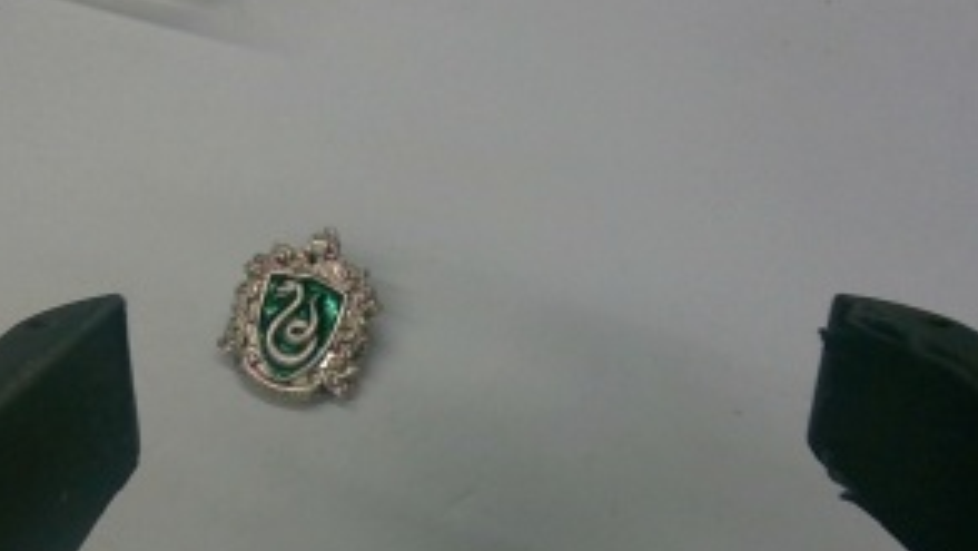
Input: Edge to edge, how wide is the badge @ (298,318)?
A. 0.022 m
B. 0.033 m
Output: B
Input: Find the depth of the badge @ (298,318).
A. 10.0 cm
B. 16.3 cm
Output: B
